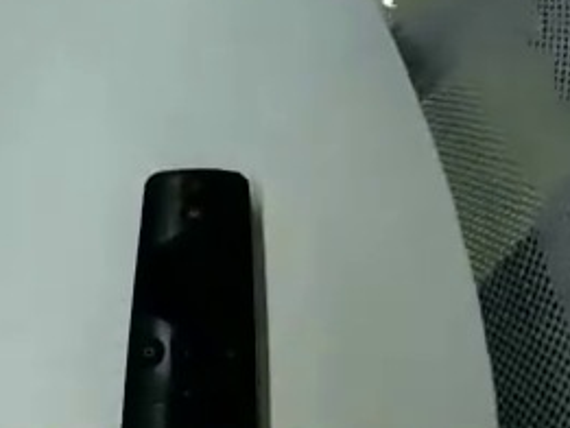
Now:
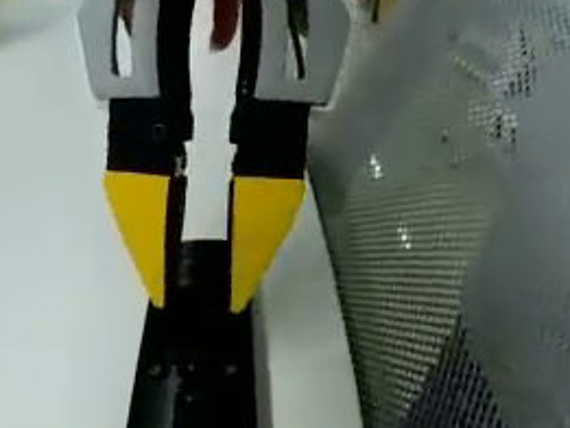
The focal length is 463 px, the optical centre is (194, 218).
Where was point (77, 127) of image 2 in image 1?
[121, 1]
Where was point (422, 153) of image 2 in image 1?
[541, 82]
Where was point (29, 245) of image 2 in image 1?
[107, 176]
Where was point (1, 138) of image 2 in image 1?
[29, 23]
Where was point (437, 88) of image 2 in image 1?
[560, 11]
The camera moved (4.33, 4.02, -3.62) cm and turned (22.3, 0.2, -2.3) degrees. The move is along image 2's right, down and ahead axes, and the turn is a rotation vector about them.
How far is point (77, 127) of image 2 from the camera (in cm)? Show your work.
Same point in image 1: (121, 1)
Lens distortion: too large to triangulate
Depth by eye ≈ 33.1 cm
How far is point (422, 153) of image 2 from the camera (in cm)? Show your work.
Same point in image 1: (541, 82)
Lens distortion: too large to triangulate
Depth by eye ≈ 20.0 cm
